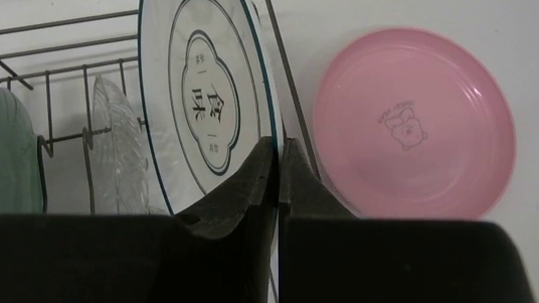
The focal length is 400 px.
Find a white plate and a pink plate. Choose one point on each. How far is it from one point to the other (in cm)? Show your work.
White plate: at (209, 98), depth: about 20.0 cm
Pink plate: at (414, 128), depth: about 38.9 cm
Offset in the image plane: about 16.4 cm
Depth offset = 38.9 - 20.0 = 18.9 cm
Straight-line distance = sqrt(offset in the image plane^2 + depth offset^2) = sqrt(16.4^2 + 18.9^2) = 25.0 cm
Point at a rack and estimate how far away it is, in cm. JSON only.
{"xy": [35, 76], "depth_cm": 34.3}
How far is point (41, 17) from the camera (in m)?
0.377
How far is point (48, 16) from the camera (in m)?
0.378
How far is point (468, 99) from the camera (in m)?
0.405
